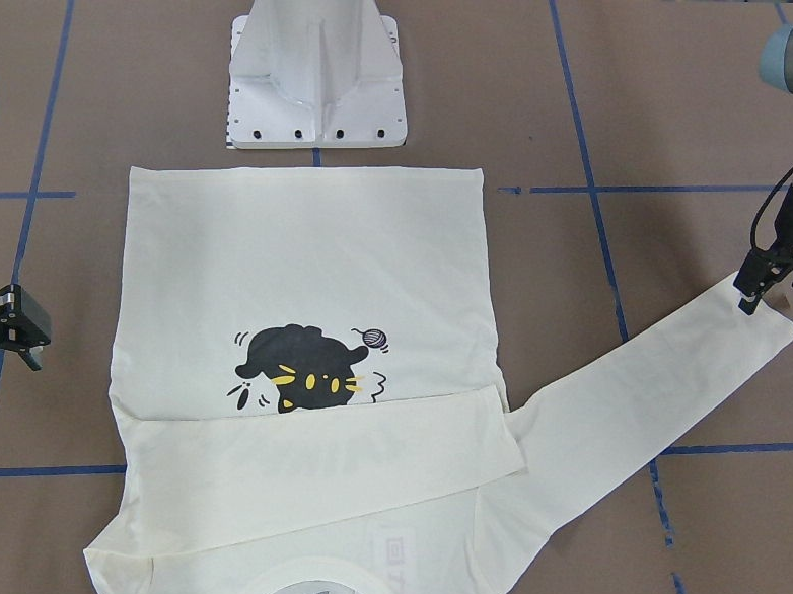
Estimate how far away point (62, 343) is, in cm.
88.1
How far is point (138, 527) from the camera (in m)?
0.77
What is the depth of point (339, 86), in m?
1.03
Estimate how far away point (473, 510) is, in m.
0.81
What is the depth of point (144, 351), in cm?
88.0
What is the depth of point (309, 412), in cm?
85.1
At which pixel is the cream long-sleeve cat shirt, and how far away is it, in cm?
(318, 430), 84.1 cm
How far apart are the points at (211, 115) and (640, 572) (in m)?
0.86
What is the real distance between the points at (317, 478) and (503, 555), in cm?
23.0
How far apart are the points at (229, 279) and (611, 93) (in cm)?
68.2
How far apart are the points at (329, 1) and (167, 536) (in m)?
0.69
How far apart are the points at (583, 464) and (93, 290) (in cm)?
66.1
